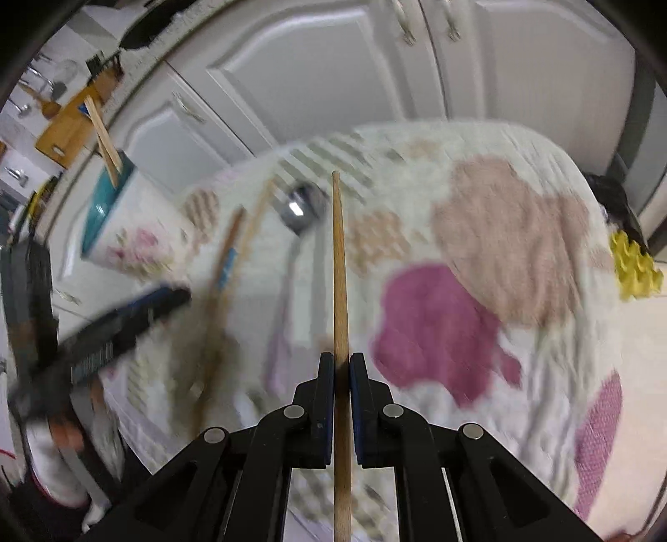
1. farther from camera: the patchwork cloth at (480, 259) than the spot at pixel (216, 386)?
No.
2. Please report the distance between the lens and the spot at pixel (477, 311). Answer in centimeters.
13.2
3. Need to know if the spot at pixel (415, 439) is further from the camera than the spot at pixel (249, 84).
No.
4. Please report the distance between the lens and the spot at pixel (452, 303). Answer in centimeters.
14.0
